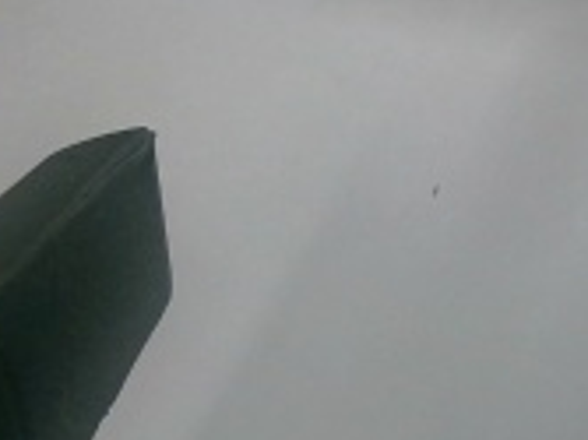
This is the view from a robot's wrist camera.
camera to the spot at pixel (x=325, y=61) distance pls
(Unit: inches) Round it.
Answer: It's 12 inches away.
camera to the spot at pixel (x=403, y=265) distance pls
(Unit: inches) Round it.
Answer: It's 9 inches away.
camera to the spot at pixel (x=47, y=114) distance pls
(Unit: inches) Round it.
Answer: It's 13 inches away.
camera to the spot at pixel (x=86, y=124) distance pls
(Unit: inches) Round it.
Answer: It's 13 inches away.
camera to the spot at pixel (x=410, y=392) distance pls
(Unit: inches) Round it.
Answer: It's 8 inches away.
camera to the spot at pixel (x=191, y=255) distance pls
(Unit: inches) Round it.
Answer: It's 10 inches away.
